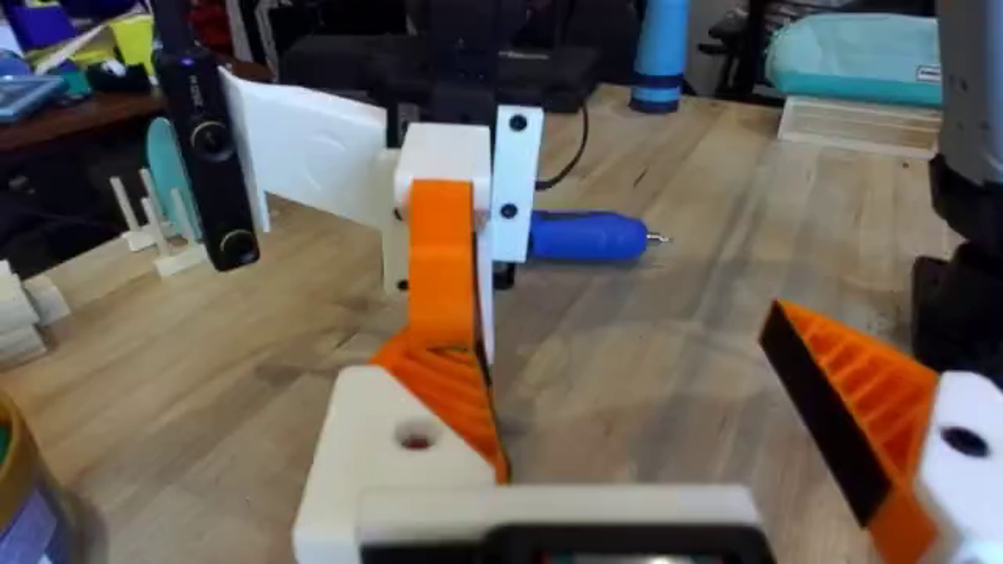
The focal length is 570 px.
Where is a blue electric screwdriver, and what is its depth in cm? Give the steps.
Position in the image: (572, 235)
Edges: (597, 212), (597, 260)
Span in pixels = 260 - 212 = 48 px
True span ~ 4.3 cm
Depth = focal length * true span / span in pixels = 570 * 4.3 / 48 = 51.1 cm
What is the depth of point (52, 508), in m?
0.265
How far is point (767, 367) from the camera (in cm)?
41.3
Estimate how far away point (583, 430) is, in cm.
36.9
